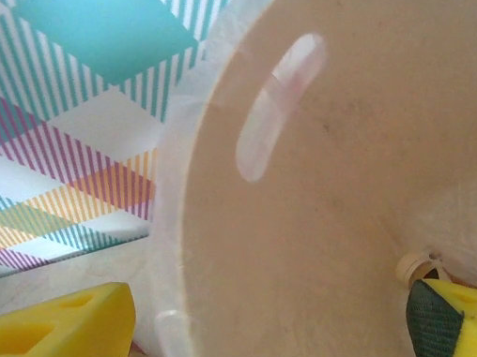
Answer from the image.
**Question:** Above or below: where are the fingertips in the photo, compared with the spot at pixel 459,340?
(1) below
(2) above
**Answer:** 2

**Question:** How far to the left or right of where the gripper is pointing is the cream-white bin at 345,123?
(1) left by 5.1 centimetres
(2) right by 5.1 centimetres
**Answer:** 2

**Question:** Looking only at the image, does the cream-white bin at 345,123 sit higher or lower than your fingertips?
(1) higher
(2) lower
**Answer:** 1

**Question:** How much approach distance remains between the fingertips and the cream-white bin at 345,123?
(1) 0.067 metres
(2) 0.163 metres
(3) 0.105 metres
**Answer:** 2

